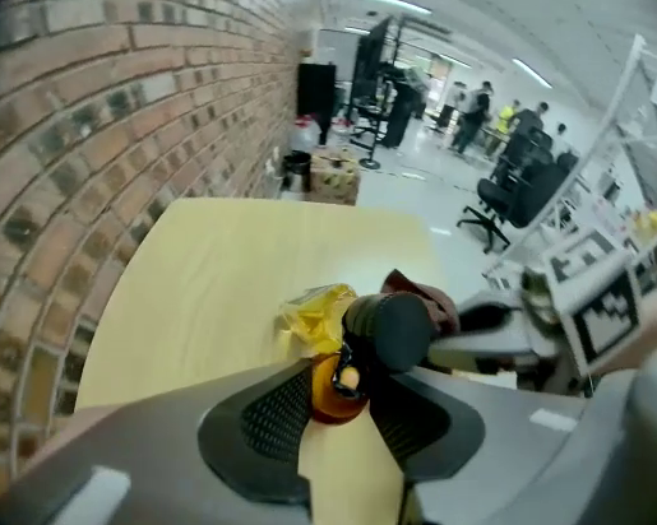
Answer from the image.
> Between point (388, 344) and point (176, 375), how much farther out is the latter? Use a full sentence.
The front-to-back separation from point (388, 344) back to point (176, 375) is 0.111 metres.
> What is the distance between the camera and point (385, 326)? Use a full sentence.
In this image, the depth of point (385, 326) is roughly 0.082 metres.
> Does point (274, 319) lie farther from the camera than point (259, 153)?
No.
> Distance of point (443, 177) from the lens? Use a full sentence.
In camera coordinates, point (443, 177) has a depth of 2.312 metres.
